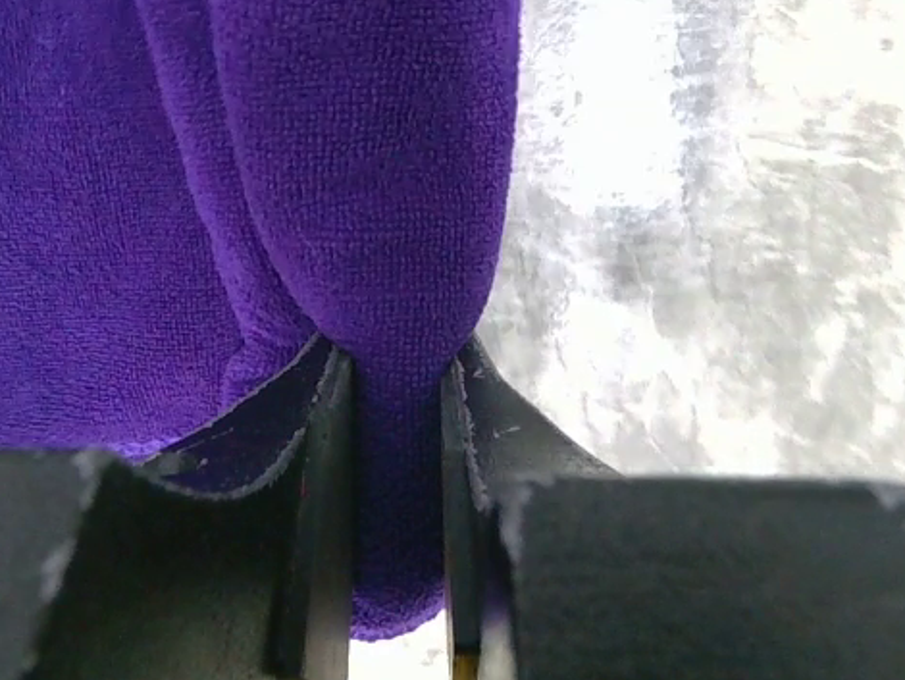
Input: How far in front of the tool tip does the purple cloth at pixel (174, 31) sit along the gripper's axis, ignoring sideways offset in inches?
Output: About 1.1 in
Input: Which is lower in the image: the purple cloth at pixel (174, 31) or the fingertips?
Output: The fingertips
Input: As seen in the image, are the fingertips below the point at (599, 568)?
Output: No
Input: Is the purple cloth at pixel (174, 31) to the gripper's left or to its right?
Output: Left
